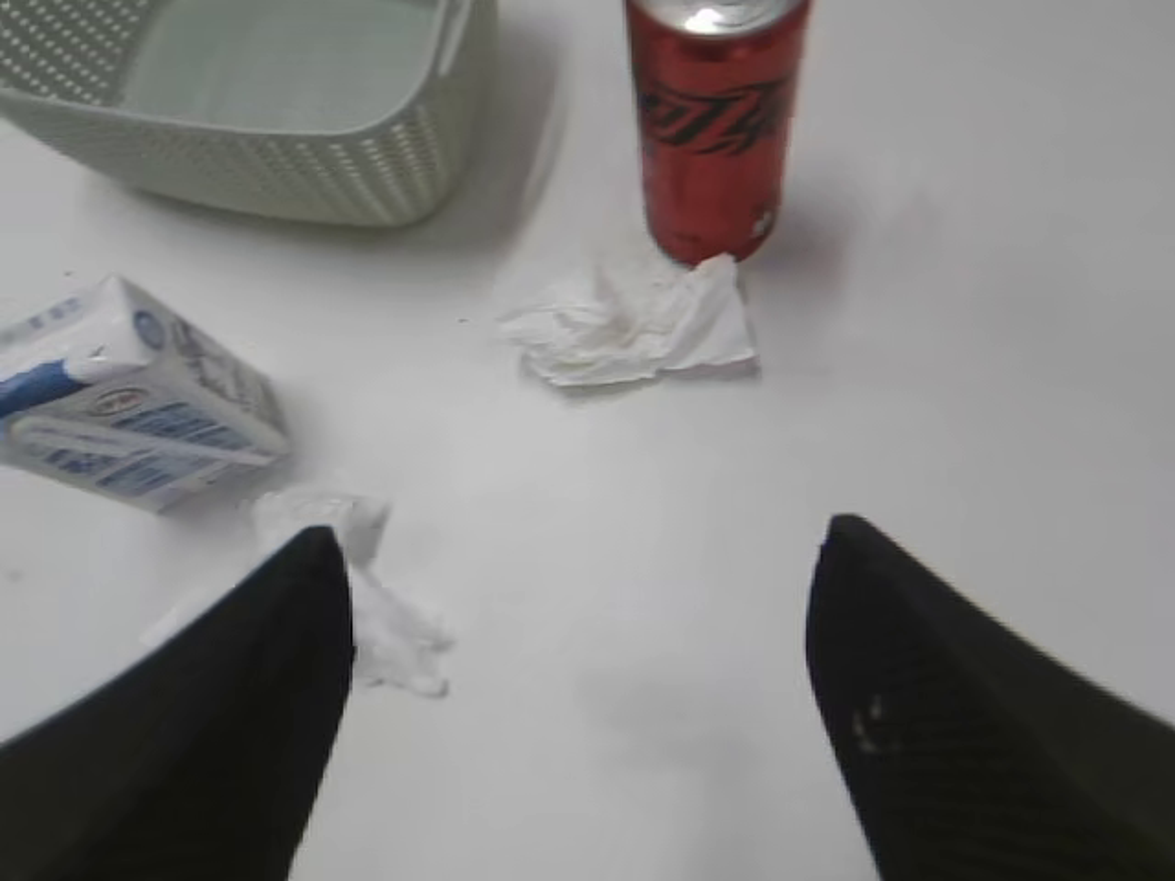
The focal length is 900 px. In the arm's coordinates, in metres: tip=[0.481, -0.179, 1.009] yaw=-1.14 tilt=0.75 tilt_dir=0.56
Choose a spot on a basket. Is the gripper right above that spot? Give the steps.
Basket: at (259, 169)
Spot straight below the gripper: (647, 661)
Error right in the image ≈ -0.138 m
Error up in the image ≈ 0.181 m
Image right, in the arm's axes = (cos(yaw), sin(yaw)) = (cos(-1.14), sin(-1.14)) = (0.418, -0.909)
Image up, in the arm's axes = (-sin(yaw), cos(yaw)) = (0.909, 0.418)
Move = error right × image right + error up × image up = -0.138 × (0.418, -0.909) + 0.181 × (0.909, 0.418) = (0.107, 0.201) m
Goal = tip + move = (0.481, -0.179) + (0.107, 0.201) = (0.588, 0.022) m
Length of the move = √(0.107² + 0.201²) = 0.228 m
Lined up (within 0.02 m)? 0.228 ≥ 0.02, so no
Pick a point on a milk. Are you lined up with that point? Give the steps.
Milk: at (129, 393)
Spot straight below the gripper: (647, 661)
Error right in the image ≈ -0.160 m
Error up in the image ≈ 0.083 m
Image right, in the arm's axes = (cos(yaw), sin(yaw)) = (cos(-1.14), sin(-1.14)) = (0.418, -0.909)
Image up, in the arm's axes = (-sin(yaw), cos(yaw)) = (0.909, 0.418)
Move = error right × image right + error up × image up = -0.160 × (0.418, -0.909) + 0.083 × (0.909, 0.418) = (0.009, 0.180) m
Goal = tip + move = (0.481, -0.179) + (0.009, 0.180) = (0.490, 0.001) m
Length of the move = √(0.009² + 0.180²) = 0.180 m
Lined up (within 0.02 m)? 0.180 ≥ 0.02, so no
